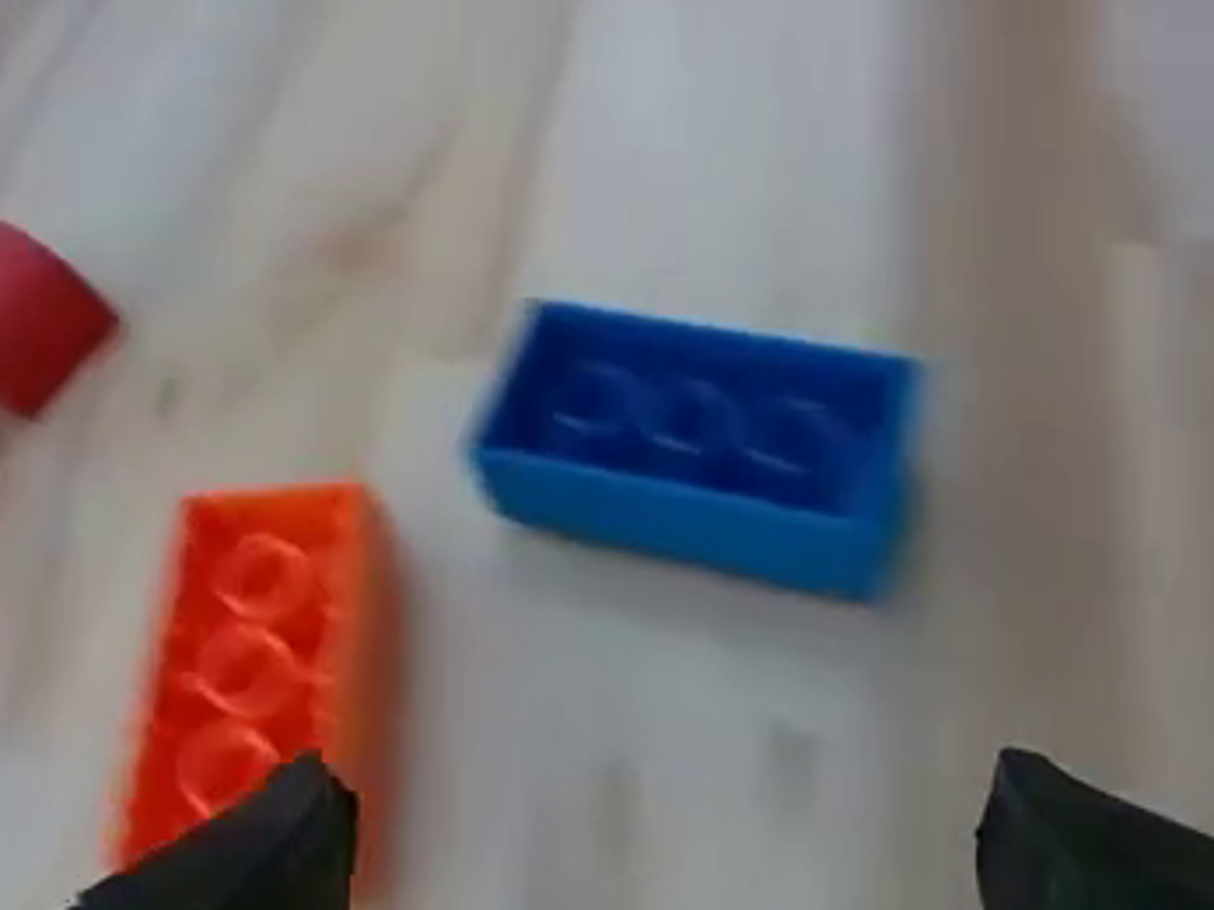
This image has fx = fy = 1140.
Would the robot find the blue brick at (x=694, y=442) too wide for its fingers, which open to 2 cm?
yes
Taking the blue brick at (x=694, y=442) as the fixed target, in which direction, right or left, must the orange brick at (x=239, y=666) travel within the frame?
right
Which vertical direction in the image is the blue brick at (x=694, y=442) from the orange brick at (x=239, y=666)? Answer up or down.
up
